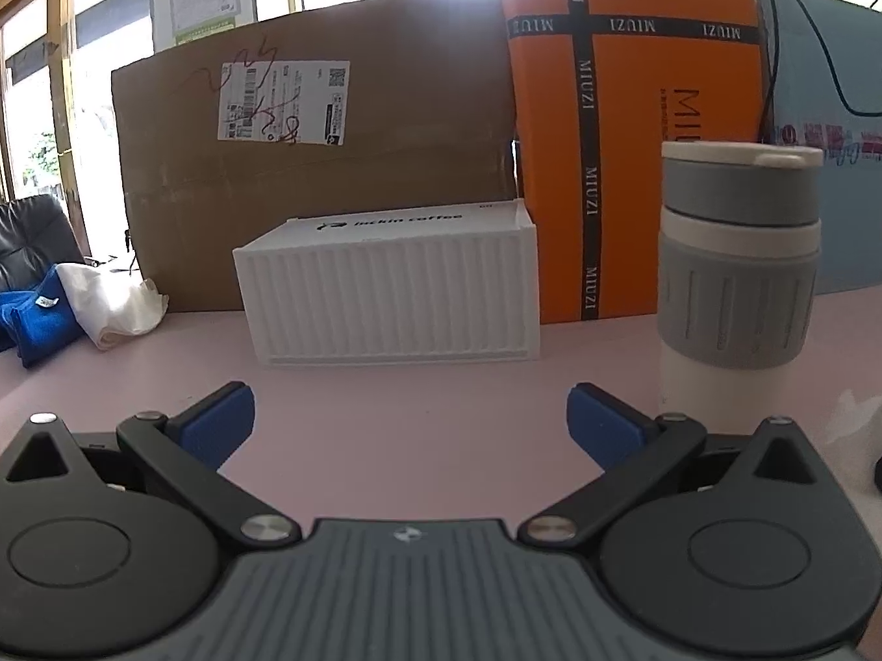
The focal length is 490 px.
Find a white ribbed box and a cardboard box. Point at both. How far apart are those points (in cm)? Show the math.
White ribbed box: pixel (391, 287), depth ≈ 32.9 cm
Cardboard box: pixel (310, 141), depth ≈ 41.6 cm
Offset across the image ≈ 14.7 cm
Depth offset = 41.6 − 32.9 = 8.7 cm
Total distance = √(offset across the image² + depth offset²) = √(14.7² + 8.7²) = 17.1 cm
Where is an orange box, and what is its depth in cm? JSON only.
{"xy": [642, 134], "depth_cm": 31.6}
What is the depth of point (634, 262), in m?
0.352
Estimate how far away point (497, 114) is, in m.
0.381
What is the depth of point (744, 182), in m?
0.150
